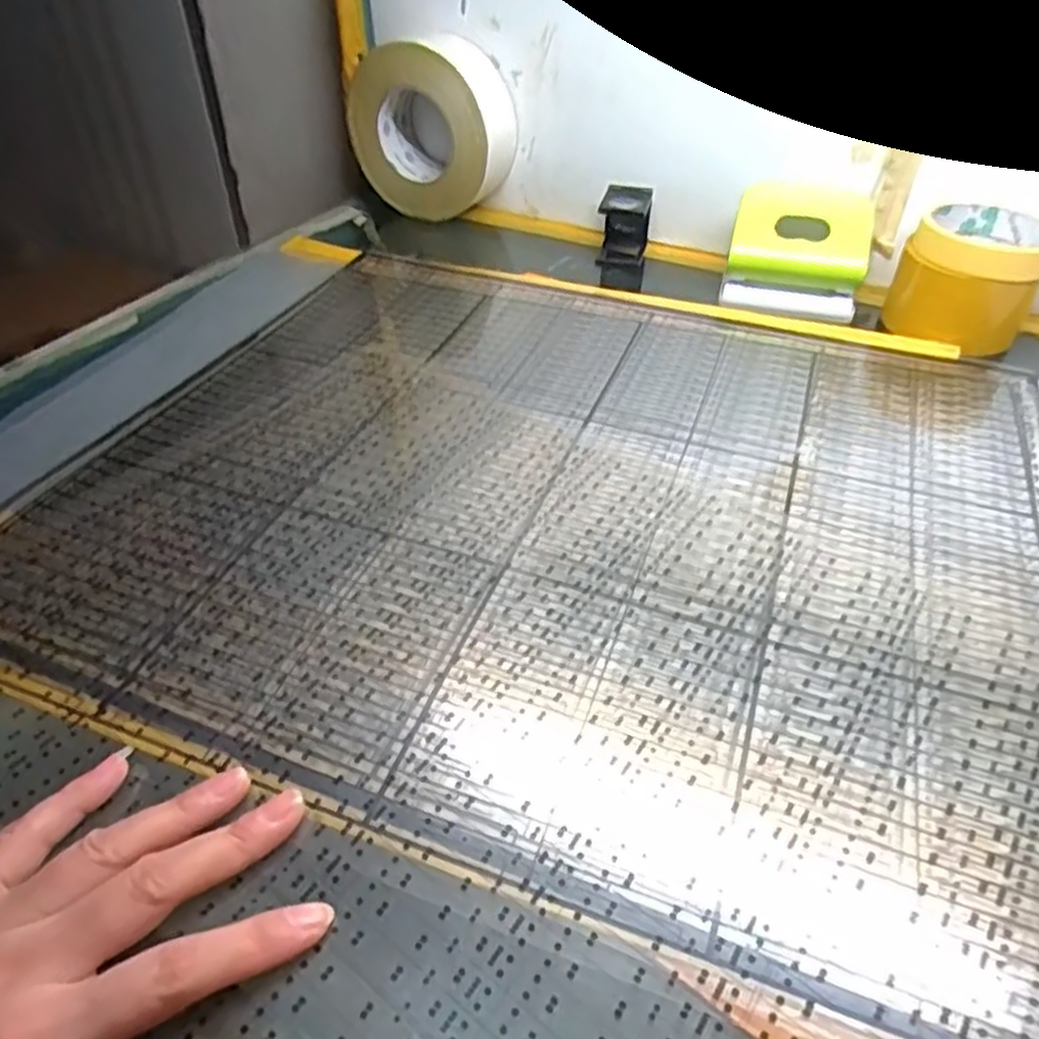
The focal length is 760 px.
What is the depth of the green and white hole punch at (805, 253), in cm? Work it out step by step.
Edge pixels: (730, 240), (869, 262)
True size ≈ 10.6 cm
Size in the image = √((869 − 730)² + (262 − 240)²) = 141 px
Depth = focal length × true size / size in the image = 760 × 10.6 / 141 = 57.1 cm
